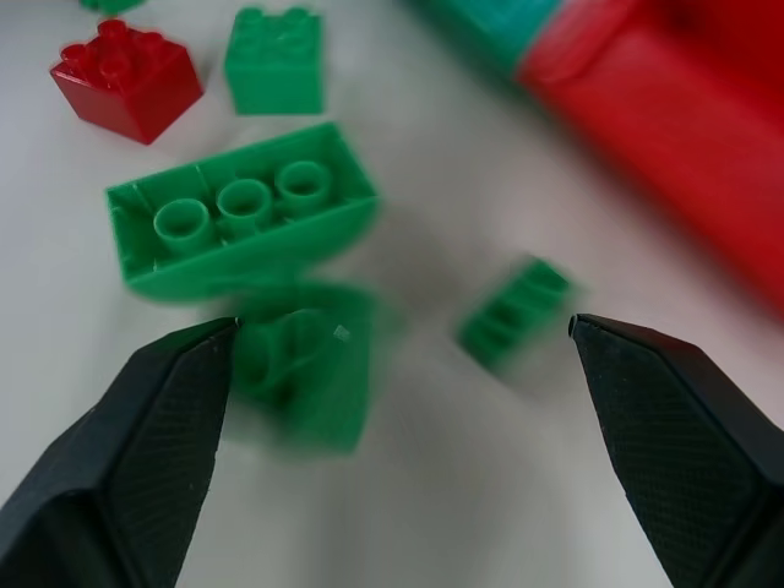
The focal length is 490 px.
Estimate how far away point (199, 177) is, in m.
0.12
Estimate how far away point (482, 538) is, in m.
0.10
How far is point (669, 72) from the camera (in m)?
0.12
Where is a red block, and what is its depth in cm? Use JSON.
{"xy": [129, 80], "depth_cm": 14.6}
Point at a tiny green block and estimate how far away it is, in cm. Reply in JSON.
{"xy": [532, 299], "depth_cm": 12.5}
